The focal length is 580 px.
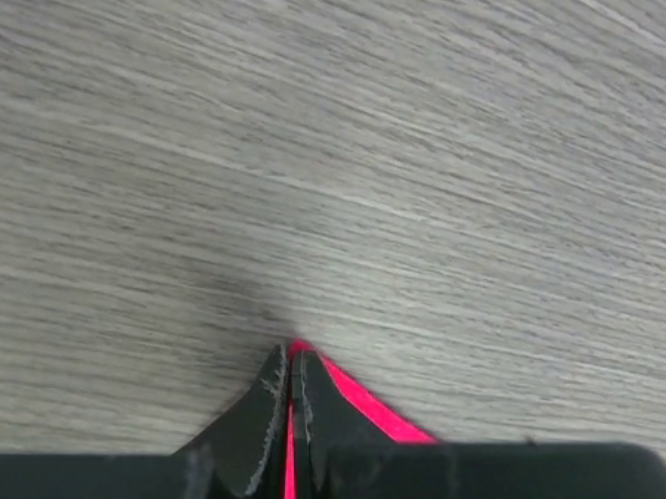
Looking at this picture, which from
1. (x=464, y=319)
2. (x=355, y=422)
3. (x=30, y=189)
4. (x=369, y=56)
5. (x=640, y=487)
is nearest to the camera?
(x=640, y=487)

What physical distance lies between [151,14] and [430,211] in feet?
0.279

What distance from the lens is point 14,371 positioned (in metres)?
0.132

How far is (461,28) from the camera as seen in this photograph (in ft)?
0.510

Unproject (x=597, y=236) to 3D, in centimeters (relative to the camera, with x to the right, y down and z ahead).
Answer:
(8.1, -0.4, 18.1)

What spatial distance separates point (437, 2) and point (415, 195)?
0.049 meters

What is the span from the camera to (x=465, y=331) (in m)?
0.171

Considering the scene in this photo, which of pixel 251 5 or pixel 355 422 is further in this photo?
pixel 251 5

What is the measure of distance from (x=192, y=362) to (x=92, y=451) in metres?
0.034

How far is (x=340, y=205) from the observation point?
152 millimetres

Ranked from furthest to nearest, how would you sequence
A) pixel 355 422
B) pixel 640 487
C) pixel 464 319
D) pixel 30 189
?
pixel 464 319
pixel 30 189
pixel 355 422
pixel 640 487

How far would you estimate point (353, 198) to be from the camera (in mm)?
153

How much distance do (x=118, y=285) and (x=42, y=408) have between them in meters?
0.036

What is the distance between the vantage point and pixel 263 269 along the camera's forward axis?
0.485 feet

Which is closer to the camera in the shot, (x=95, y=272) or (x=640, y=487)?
(x=640, y=487)

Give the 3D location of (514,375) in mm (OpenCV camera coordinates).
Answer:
(56, 39, 180)

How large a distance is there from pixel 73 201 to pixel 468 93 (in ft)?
0.342

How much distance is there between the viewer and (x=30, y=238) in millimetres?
129

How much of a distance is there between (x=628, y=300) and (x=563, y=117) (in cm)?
6.5

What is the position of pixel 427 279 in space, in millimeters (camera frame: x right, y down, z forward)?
(26, 9, 164)

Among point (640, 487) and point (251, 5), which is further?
point (251, 5)

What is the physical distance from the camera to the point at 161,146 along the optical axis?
13.5cm

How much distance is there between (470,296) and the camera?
0.170m
